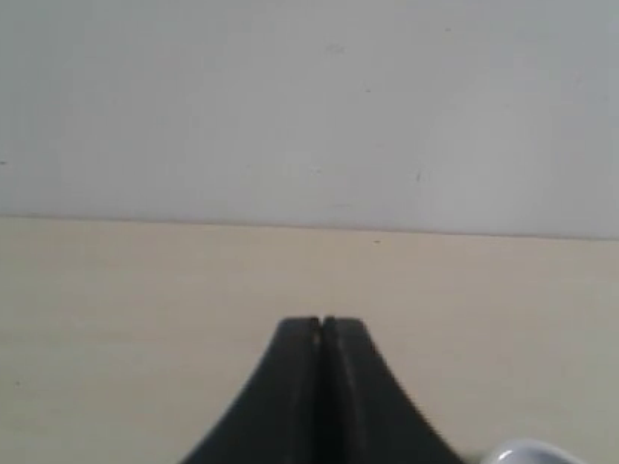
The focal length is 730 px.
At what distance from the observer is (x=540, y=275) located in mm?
502

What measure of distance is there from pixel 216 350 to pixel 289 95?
0.517 ft

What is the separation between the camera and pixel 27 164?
431 mm

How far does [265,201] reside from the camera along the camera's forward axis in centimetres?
48.1

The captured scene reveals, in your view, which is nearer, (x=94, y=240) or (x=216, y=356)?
(x=216, y=356)

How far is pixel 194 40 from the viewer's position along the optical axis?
0.407 meters

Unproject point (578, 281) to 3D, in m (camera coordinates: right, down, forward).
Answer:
(0.183, 0.034, 0.503)

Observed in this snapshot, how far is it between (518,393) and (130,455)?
0.202 meters

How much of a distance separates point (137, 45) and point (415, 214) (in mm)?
222

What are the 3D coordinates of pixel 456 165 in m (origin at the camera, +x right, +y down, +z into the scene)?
(0.099, -0.045, 0.493)

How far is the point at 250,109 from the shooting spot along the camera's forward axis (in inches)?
17.29

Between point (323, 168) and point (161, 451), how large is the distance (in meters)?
0.215

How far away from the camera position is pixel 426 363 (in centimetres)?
40.4

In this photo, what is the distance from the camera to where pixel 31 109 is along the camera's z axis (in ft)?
1.351

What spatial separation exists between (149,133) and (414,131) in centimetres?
16.8

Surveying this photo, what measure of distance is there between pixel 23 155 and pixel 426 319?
254mm

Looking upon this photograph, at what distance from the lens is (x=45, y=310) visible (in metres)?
0.383

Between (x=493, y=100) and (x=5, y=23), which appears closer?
(x=5, y=23)

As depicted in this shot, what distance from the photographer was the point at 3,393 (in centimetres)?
33.2

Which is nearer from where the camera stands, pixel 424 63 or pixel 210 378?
pixel 210 378

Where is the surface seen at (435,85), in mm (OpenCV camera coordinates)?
(79, -92, 454)
